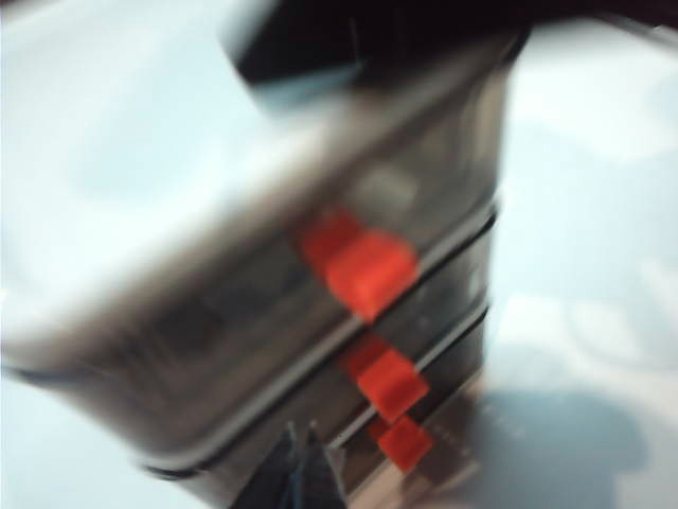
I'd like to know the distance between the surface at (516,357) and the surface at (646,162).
16.6cm
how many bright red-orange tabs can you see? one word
Three
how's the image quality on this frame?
It's blurry, with bright, washed-out surroundings.
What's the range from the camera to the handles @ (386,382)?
15.4cm
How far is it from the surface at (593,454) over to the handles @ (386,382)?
11.0cm
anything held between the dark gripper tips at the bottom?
No, nothing is visibly held between the tips.
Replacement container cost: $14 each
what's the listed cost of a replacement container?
$14 each
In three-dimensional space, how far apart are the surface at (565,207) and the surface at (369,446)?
19.0cm
